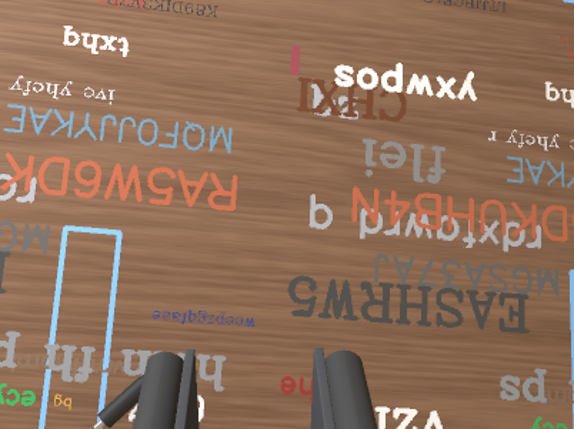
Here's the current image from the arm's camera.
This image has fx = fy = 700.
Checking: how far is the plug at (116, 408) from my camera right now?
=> I'd say 33.7 cm.
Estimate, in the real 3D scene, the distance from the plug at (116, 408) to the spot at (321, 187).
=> My estimate is 16.0 cm.
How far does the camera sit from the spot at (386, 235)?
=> It's 39.1 cm away.
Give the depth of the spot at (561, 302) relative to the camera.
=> 39.8 cm from the camera.
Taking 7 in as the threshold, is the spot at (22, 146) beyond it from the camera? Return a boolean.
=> true
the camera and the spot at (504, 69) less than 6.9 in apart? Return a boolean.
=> false
